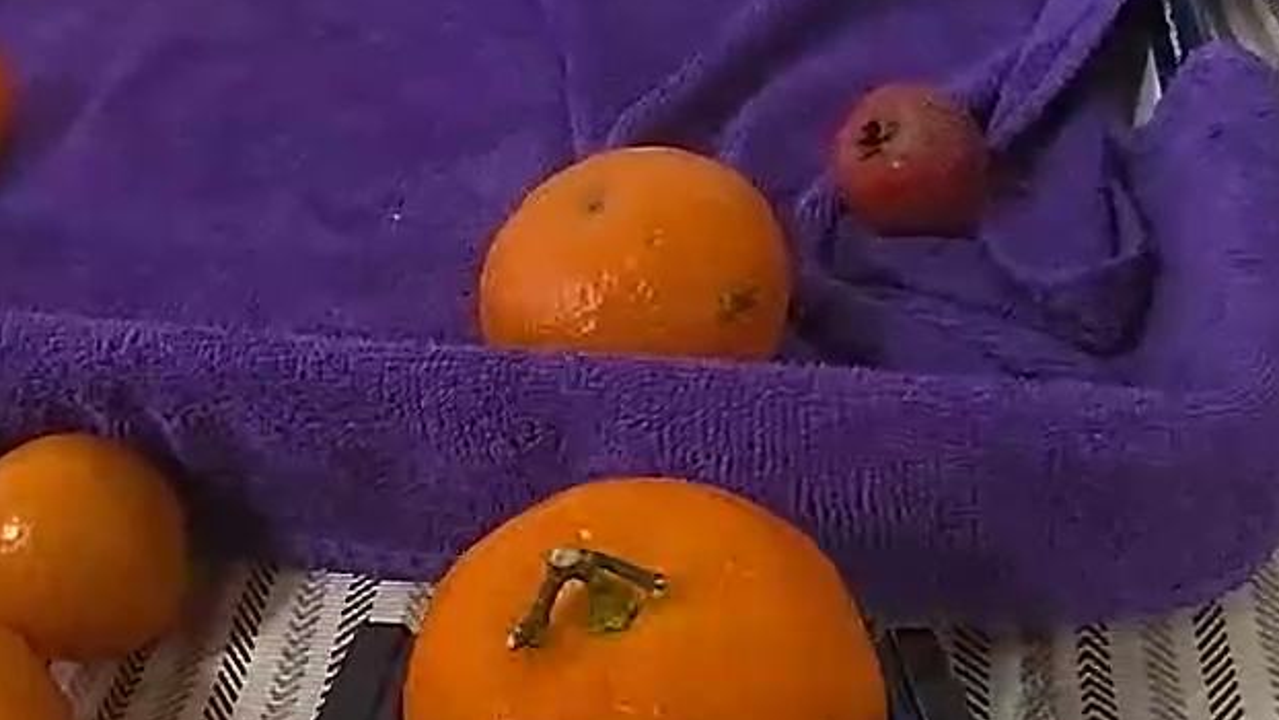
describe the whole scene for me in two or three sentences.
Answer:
a fuzzy purple cloth is spread over a pale fabric with dark striped patterns. round orange fruits sit on and around it, along with a smaller reddish one. the one at the bottom, with a bit of stem on top, is between the dark jaws of the gripper.
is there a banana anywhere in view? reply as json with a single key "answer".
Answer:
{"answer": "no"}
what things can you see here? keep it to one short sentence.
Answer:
several orange fruits, a small reddish fruit, a purple towel, a striped patterned cloth and dark gripper parts.
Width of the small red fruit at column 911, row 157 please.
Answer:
Approx. 2.5 centimeters.
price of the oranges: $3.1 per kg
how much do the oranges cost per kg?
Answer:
$3.1 per kg
